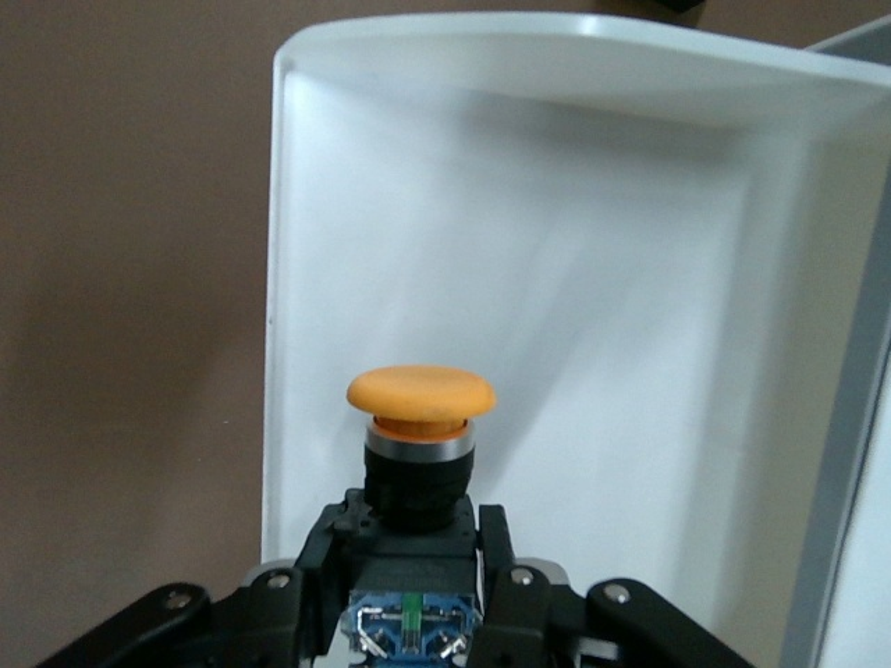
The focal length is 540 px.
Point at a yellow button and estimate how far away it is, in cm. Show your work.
Location: (415, 400)
Edge pixels: (350, 400), (494, 400)
Apparent size = 494 − 350 = 144 px
Actual size ≈ 4.1 cm
Distance = focal length × actual size / apparent size = 540 × 4.1 / 144 = 15.4 cm
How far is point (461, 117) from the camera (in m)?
0.178
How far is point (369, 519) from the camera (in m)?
0.149
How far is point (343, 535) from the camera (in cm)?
14.4
